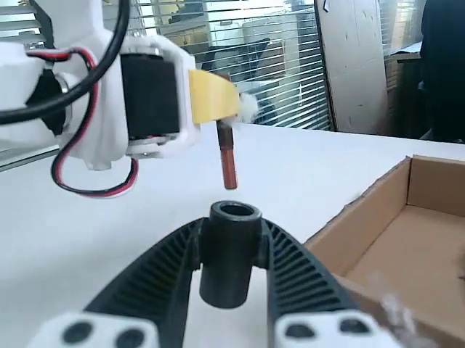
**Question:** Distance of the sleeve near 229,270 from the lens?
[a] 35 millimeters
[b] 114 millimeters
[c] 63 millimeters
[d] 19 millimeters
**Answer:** [b] 114 millimeters

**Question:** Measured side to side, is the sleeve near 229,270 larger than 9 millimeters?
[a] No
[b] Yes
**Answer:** [b] Yes

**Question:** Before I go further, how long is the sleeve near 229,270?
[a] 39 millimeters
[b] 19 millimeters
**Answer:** [a] 39 millimeters

